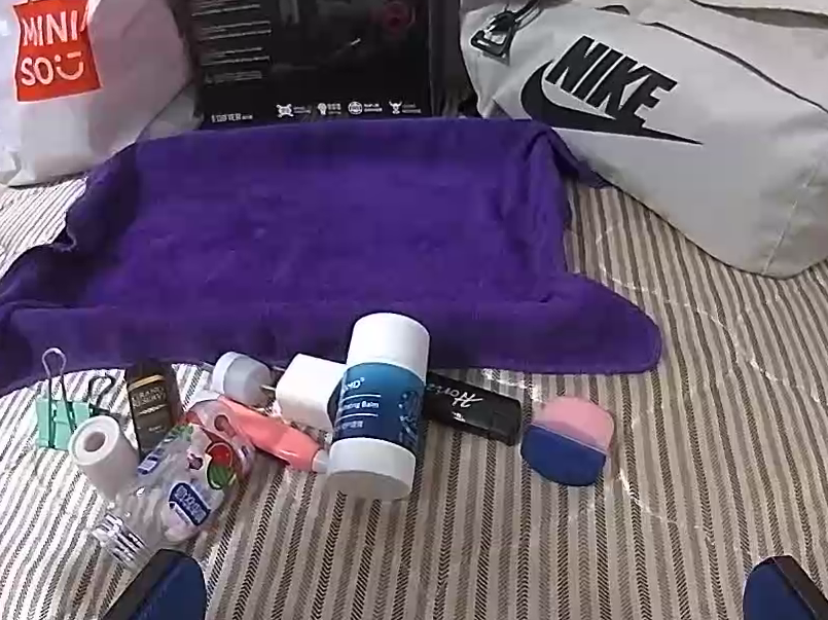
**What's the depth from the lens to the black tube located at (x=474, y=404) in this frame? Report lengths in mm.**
288

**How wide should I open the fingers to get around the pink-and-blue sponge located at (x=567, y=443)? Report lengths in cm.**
3.7

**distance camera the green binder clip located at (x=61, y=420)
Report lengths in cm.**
28.5

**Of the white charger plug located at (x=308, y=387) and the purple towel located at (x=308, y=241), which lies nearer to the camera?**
white charger plug

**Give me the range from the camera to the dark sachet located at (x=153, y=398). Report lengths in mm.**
295

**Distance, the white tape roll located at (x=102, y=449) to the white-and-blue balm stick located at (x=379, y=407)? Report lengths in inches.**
5.2

